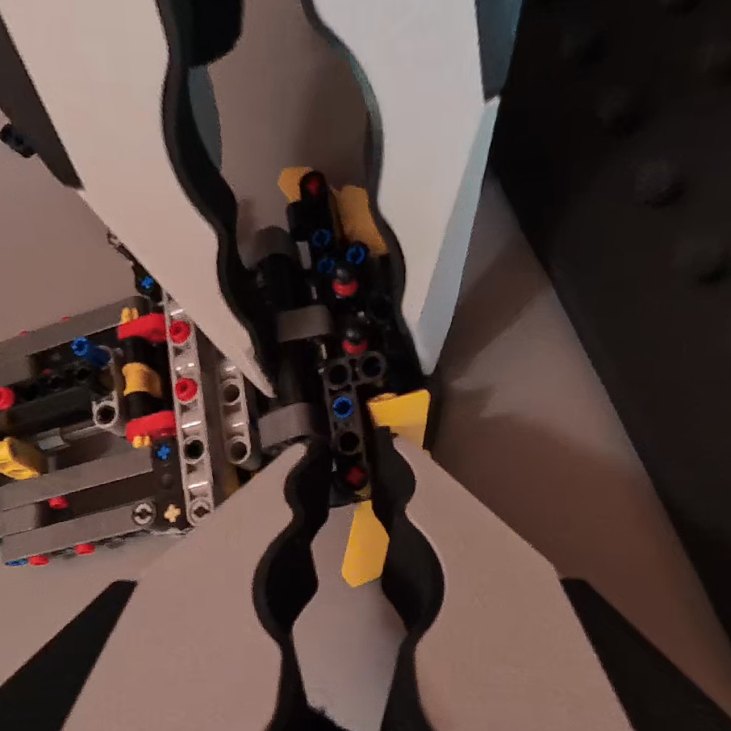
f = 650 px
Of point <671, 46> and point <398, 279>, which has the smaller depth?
Point <398, 279>.
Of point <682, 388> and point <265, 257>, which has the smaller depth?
Point <682, 388>.
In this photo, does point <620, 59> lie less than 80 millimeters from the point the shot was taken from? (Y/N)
N.
